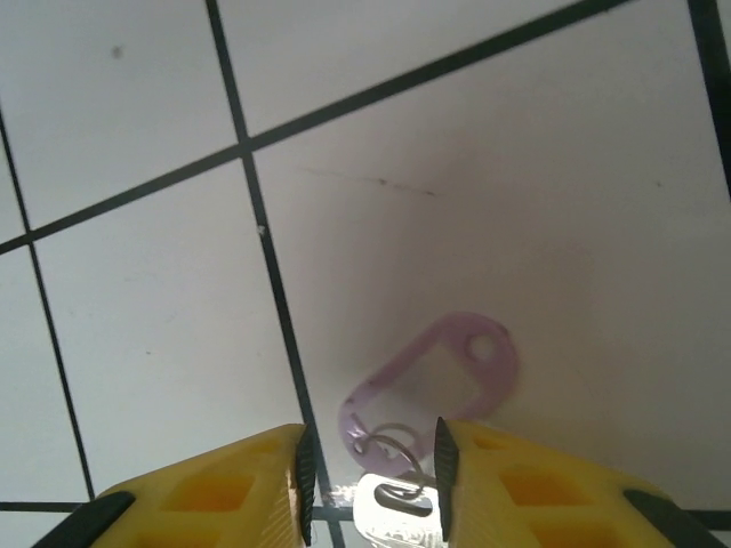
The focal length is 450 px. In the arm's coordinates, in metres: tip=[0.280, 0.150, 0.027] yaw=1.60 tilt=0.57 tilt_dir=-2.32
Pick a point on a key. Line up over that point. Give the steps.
Key: at (440, 377)
Going straight down, the gripper lands at: (403, 417)
Error right in the picture ~ 0.009 m
Error up in the picture ~ 0.011 m
Picture right, in the arm's axes = (cos(yaw), sin(yaw)) = (cos(1.60), sin(1.60)) = (-0.029, 1.000)
Picture up, in the arm's axes = (-sin(yaw), cos(yaw)) = (-1.000, -0.029)
Move = error right * picture right + error up * picture up = 0.009 * (-0.029, 1.000) + 0.011 * (-1.000, -0.029) = (-0.011, 0.009) m
Target = tip + move = (0.280, 0.150) + (-0.011, 0.009) = (0.269, 0.159) m
Distance to move = sqrt((-0.011)**2 + 0.009**2) = 0.014 m
Lined up before moving (within 0.02 m)? 0.014 < 0.02, so yes
